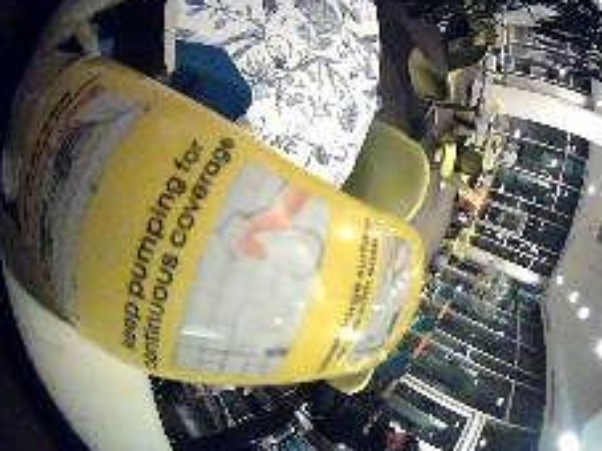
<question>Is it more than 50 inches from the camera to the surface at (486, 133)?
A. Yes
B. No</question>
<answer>A</answer>
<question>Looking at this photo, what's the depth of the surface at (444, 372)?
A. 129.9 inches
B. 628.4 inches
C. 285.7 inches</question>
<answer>A</answer>
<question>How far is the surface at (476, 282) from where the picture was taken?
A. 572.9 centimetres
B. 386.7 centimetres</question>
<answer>B</answer>
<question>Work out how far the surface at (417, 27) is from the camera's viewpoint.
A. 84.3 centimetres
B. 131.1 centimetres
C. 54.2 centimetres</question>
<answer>B</answer>
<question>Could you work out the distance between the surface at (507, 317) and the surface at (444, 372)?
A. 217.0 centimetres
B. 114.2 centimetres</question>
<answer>A</answer>
